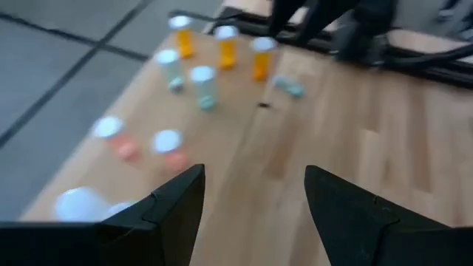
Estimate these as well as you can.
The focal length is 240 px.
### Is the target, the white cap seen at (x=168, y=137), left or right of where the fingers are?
Left.

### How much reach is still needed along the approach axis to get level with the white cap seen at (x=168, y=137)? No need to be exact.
13 centimeters.

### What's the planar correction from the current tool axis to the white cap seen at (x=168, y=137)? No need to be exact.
Left by 8 centimeters, down by 3 centimeters.

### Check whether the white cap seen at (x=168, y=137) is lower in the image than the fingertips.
No.

